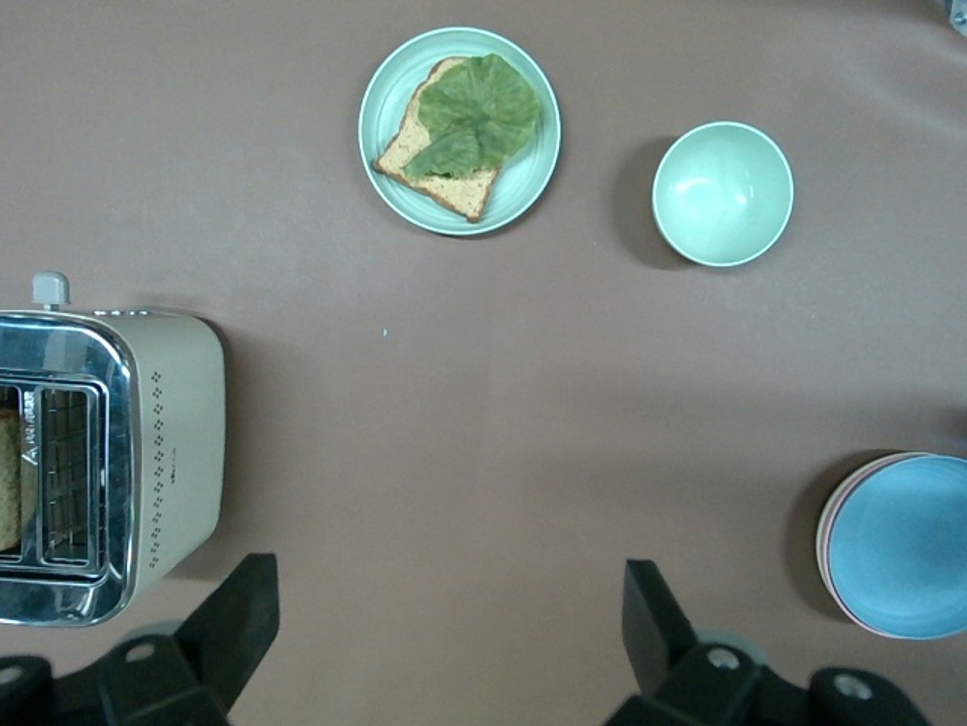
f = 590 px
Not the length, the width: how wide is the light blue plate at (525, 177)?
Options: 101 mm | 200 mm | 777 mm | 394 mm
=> 200 mm
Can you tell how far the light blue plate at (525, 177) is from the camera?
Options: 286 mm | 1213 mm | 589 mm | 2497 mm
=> 589 mm
